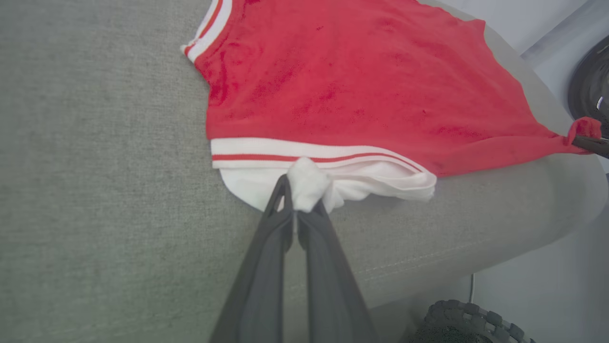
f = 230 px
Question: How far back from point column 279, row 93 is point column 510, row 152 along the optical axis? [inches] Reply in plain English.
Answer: In this image, point column 510, row 152 is behind point column 279, row 93 by roughly 3.1 in.

